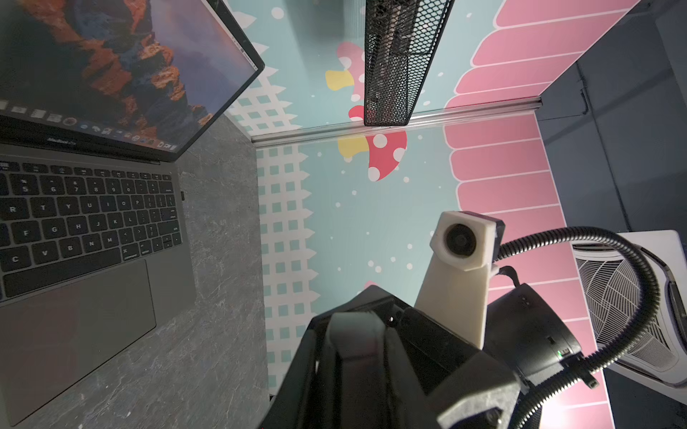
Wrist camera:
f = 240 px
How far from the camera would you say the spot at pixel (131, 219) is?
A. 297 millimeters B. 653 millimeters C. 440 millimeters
A
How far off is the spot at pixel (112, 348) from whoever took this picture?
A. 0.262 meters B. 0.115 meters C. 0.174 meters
A
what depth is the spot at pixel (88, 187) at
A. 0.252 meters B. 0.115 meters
A
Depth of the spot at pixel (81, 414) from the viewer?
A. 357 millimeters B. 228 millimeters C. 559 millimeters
B
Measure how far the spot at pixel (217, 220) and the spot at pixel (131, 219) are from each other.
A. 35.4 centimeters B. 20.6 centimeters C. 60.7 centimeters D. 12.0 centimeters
B
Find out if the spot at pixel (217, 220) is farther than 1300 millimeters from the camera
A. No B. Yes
A
